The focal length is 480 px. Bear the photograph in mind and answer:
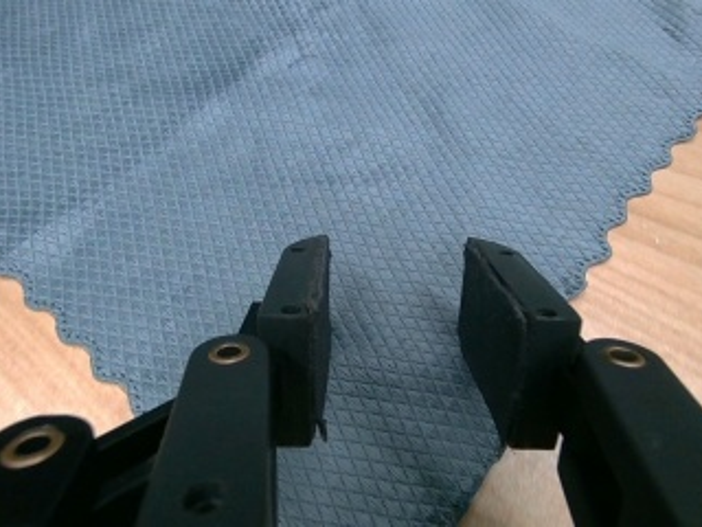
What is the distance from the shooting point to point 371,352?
108 mm

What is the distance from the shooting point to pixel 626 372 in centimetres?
6.3

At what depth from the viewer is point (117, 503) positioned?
0.188ft

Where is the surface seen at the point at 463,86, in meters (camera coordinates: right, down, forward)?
(0.036, -0.056, 0.151)

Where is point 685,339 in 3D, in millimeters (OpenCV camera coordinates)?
(78, 18, 109)

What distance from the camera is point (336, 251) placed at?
0.398ft

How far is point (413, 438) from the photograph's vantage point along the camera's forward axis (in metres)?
0.099

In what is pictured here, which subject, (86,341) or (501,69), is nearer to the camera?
(86,341)

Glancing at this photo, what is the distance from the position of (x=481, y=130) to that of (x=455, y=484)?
98mm

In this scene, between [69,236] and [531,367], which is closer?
[531,367]

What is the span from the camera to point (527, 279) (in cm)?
7.9

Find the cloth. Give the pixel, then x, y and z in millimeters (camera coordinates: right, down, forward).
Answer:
(354, 141), at (1, -36, 140)

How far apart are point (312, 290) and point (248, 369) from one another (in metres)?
0.017

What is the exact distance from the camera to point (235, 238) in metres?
0.123

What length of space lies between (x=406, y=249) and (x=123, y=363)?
7.2 centimetres

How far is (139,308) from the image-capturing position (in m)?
0.114

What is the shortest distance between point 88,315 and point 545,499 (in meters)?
0.108

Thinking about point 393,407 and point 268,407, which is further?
point 393,407
